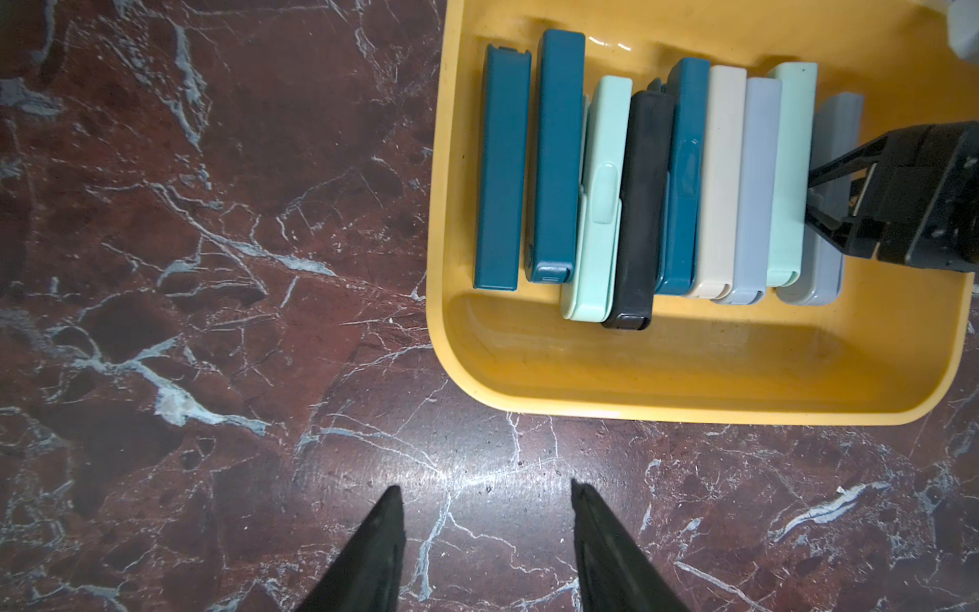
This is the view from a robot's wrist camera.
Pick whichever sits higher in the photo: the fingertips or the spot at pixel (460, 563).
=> the fingertips
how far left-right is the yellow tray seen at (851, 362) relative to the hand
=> 28.8 cm to the right
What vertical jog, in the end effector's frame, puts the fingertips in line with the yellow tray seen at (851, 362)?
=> 7.2 cm down
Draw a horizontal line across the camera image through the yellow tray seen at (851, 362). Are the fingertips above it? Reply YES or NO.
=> NO
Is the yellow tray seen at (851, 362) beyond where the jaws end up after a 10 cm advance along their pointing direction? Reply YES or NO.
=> YES
